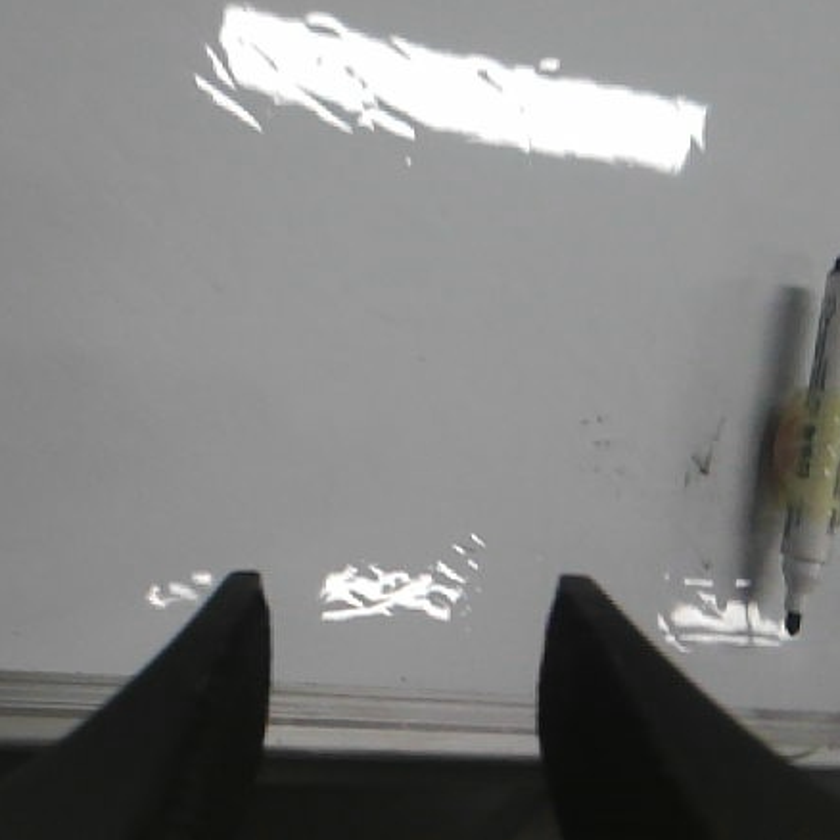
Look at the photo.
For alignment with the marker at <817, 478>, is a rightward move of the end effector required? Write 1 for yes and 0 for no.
1

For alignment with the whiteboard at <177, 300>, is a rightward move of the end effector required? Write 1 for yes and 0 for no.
0

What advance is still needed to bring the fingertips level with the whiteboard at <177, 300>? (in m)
~0.168 m.

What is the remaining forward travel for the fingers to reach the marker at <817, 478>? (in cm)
~17.9 cm.

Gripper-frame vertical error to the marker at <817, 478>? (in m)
0.069 m down.

